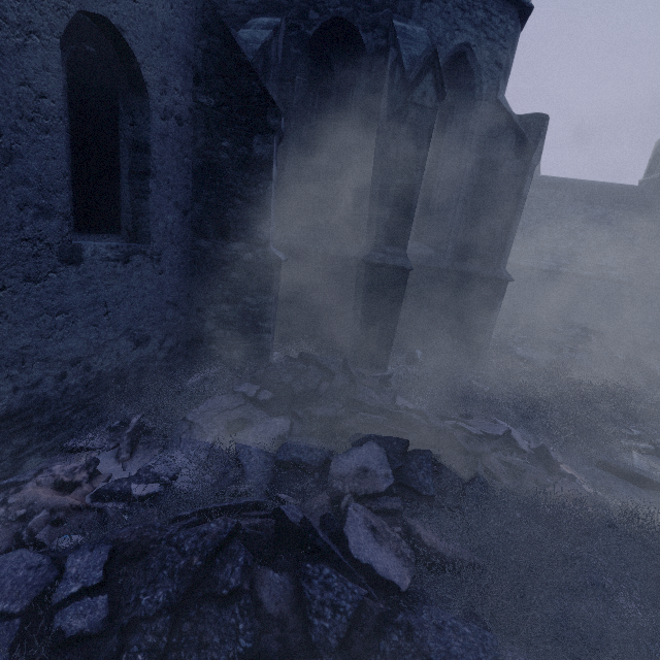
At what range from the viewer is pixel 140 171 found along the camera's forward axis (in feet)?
12.5

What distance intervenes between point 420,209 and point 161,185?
543 centimetres

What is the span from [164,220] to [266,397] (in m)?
2.58

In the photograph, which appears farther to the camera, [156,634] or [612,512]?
[612,512]

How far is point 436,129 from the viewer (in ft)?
23.0

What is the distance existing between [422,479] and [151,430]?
2.89 metres

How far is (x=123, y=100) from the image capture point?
11.5ft

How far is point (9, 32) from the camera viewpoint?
7.66 ft

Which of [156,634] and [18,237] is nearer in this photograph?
[156,634]

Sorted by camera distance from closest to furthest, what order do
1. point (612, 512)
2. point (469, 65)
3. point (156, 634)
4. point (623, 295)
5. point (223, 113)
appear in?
point (156, 634) < point (612, 512) < point (223, 113) < point (469, 65) < point (623, 295)

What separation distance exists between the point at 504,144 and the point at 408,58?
3.06m

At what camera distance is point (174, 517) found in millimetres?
2324

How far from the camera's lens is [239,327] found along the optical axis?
5.14 m

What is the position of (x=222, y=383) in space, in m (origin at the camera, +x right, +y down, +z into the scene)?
(-1.61, 0.79, 4.93)

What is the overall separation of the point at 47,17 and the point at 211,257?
269 centimetres

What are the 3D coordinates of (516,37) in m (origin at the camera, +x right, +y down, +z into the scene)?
(3.87, -6.07, 6.86)

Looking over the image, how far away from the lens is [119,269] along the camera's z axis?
3.64 metres

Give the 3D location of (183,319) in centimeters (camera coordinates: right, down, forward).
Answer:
(-220, -16, 494)

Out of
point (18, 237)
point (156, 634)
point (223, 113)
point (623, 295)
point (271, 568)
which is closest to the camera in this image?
point (156, 634)

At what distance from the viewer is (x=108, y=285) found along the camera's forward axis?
3555 mm

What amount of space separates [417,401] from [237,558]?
4037 millimetres

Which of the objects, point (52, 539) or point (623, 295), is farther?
point (623, 295)

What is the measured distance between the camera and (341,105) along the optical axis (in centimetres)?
648
